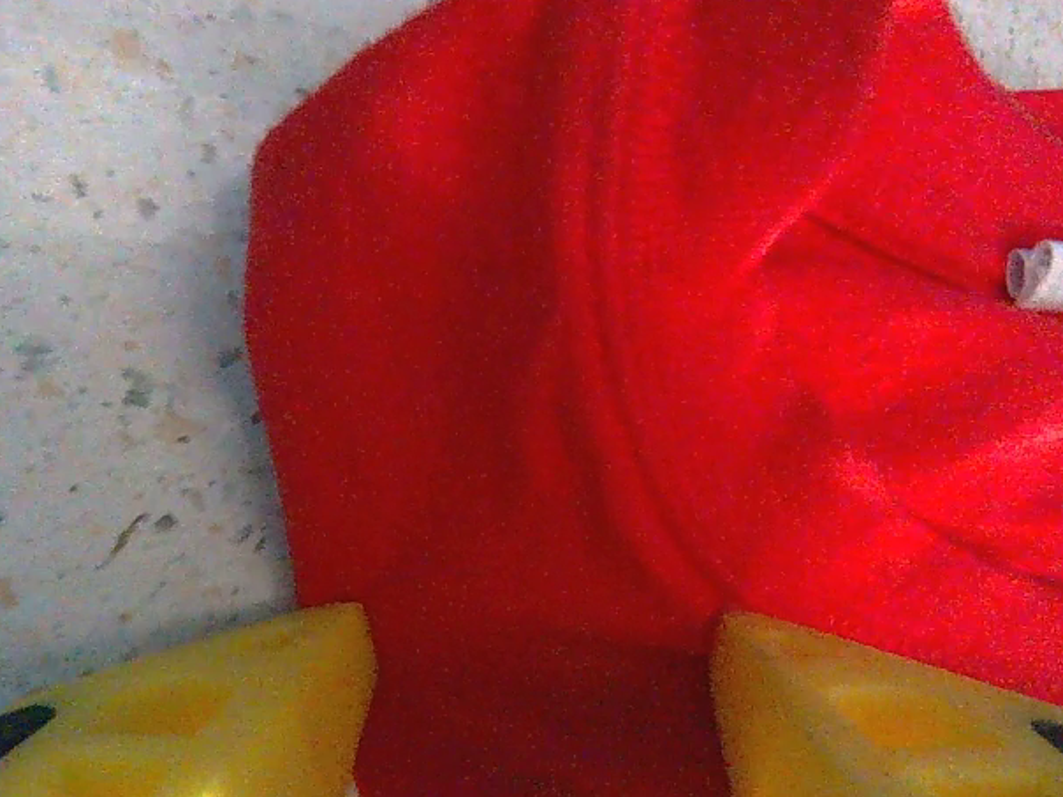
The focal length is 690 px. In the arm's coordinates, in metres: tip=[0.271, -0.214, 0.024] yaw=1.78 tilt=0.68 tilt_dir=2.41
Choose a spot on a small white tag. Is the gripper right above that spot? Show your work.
Small white tag: pixel (1055, 271)
Where the gripper would land: (535, 646)
Error right in the image ≈ 0.114 m
Error up in the image ≈ 0.055 m
Image right, in the arm's axes = (cos(yaw), sin(yaw)) = (cos(1.78), sin(1.78)) = (-0.208, 0.978)
Image up, in the arm's axes = (-sin(yaw), cos(yaw)) = (-0.978, -0.208)
Move = error right * image right + error up * image up = 0.114 * (-0.208, 0.978) + 0.055 * (-0.978, -0.208) = (-0.078, 0.100) m
New position = tip + move = (0.271, -0.214) + (-0.078, 0.100) = (0.193, -0.114) m
Distance to move = sqrt((-0.078)^2 + 0.100^2) = 0.127 m
Lined up (within 0.02 m)? 0.127 >= 0.02, so no
